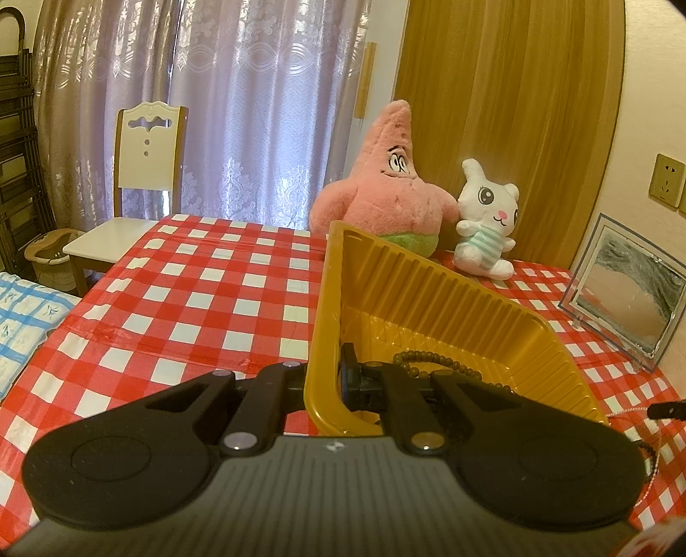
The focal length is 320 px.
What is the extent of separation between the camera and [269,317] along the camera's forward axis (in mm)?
327

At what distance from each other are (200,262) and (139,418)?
1.198 feet

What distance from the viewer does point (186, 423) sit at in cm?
5.9

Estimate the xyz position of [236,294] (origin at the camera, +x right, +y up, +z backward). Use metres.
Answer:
(-0.112, -0.026, -0.350)

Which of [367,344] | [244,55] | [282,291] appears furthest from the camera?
[244,55]

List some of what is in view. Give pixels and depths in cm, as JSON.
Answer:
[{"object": "yellow plastic tray", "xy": [433, 291], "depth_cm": 28.7}, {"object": "white chair", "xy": [141, 180], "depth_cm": 117.7}]

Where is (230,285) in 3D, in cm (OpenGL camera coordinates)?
(-12.4, -1.7, -36.3)

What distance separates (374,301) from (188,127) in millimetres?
1268

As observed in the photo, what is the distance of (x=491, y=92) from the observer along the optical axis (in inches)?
16.78

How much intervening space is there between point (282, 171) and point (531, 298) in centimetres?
110.9

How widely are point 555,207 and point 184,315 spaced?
664 millimetres

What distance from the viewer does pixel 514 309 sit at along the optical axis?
294 millimetres

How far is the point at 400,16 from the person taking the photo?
0.41m

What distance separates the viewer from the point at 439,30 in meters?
0.38

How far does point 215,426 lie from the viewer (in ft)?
0.23

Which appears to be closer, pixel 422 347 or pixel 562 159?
pixel 422 347

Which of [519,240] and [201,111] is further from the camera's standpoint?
[201,111]

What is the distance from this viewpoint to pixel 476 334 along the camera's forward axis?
0.30 m
